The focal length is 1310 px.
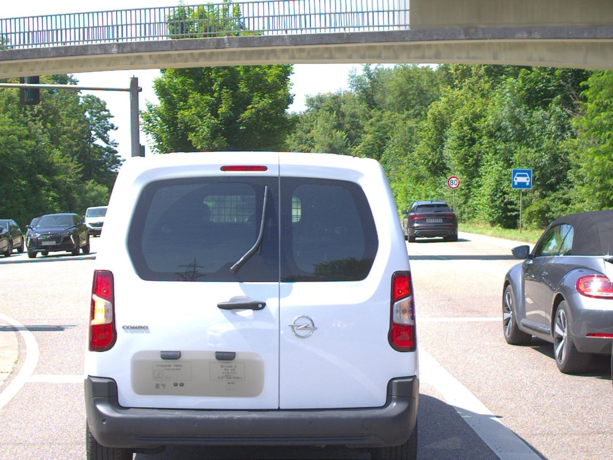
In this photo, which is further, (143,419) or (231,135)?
(231,135)

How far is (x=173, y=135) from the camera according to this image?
164ft

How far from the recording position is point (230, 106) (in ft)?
159

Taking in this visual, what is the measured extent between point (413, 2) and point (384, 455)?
99.7 ft

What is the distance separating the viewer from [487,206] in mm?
70953

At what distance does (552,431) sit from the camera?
29.7 ft

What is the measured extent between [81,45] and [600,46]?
15.0 m

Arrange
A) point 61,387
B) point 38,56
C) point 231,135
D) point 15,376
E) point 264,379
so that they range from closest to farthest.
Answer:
point 264,379
point 61,387
point 15,376
point 38,56
point 231,135

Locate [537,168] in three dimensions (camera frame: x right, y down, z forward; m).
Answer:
(9.81, -2.59, 55.84)

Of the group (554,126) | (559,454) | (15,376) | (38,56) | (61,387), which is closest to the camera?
(559,454)

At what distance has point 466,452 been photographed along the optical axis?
8.26 m

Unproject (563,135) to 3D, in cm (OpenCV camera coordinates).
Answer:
(1115, -410, 5721)

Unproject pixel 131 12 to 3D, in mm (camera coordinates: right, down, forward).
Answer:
(-5096, -6312, 38237)

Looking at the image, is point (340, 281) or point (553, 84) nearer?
point (340, 281)

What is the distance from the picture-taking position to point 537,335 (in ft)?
46.0

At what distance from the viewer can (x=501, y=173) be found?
68.6 m

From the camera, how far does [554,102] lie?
58.9 metres

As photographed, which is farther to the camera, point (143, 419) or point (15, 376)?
point (15, 376)

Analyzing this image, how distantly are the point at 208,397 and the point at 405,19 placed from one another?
30.3 m

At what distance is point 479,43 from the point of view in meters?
36.4

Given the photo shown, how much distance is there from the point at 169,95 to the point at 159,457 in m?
44.6

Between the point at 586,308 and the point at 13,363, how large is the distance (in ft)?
18.0

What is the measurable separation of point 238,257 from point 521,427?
249 cm
